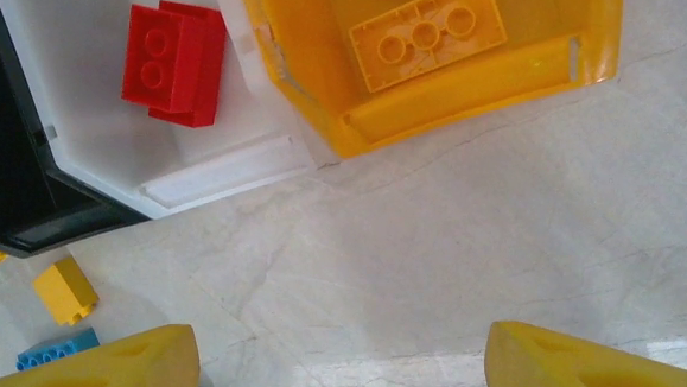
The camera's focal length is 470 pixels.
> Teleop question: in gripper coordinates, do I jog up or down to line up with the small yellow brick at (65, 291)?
down
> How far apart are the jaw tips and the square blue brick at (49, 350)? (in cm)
33.8 cm
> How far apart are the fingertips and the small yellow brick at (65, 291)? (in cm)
30.6 cm
